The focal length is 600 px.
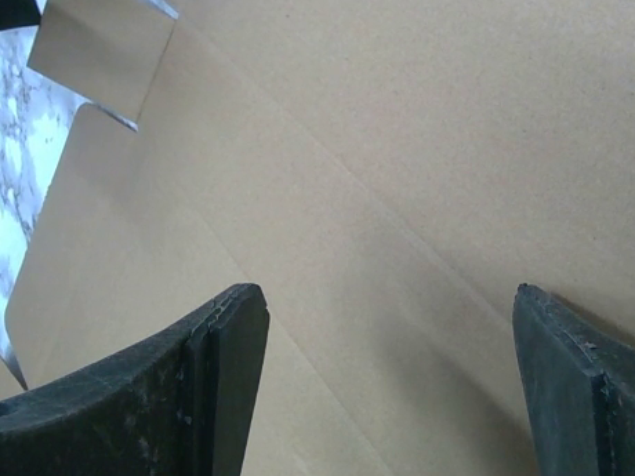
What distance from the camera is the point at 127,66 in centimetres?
29.8

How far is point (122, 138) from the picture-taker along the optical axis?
12.53 inches

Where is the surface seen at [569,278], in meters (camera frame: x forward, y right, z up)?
(0.139, 0.061, -0.010)

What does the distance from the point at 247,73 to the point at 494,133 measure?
0.120m

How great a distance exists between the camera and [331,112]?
20.6 cm

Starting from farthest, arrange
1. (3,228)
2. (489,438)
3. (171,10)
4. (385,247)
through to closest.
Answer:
(3,228), (171,10), (385,247), (489,438)

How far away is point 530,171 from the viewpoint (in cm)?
14.9

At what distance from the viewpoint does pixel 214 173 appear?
0.255 meters

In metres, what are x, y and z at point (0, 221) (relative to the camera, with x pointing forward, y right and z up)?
(0.452, -0.218, 0.012)

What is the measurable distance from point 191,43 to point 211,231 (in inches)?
3.51

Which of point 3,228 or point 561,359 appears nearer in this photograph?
point 561,359

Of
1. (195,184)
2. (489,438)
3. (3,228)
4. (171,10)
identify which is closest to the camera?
(489,438)

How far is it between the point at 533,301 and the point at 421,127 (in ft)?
0.238

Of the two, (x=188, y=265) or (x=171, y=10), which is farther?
(x=171, y=10)

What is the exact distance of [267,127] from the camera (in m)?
0.231

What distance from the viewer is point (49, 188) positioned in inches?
15.09

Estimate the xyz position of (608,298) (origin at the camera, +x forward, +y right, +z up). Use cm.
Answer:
(13.2, 6.8, -1.4)

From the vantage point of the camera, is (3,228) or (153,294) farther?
(3,228)

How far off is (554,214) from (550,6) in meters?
0.055

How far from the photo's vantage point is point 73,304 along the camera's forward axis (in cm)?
34.4

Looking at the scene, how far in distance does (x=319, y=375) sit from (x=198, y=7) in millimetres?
174

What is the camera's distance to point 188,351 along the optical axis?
0.340ft

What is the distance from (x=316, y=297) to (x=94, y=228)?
0.174m
